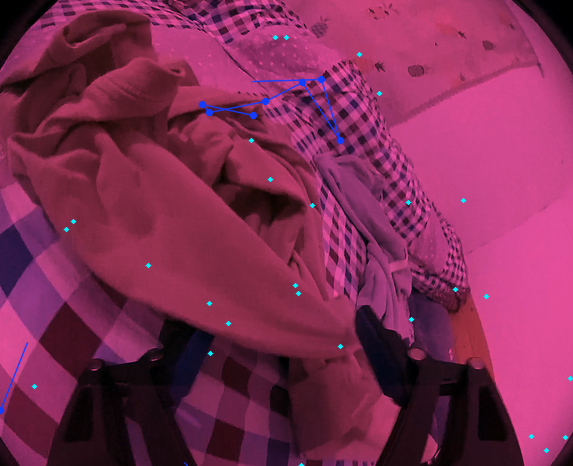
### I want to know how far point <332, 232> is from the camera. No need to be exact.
Around 16 inches.

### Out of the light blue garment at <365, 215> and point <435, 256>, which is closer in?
The light blue garment at <365, 215> is the nearer one.

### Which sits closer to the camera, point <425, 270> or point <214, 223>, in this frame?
Point <214, 223> is closer to the camera.

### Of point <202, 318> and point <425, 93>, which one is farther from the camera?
My answer is point <425, 93>.

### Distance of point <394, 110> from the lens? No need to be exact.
About 36 inches from the camera.

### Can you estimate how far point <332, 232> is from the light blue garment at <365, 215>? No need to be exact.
It's about 6 inches.

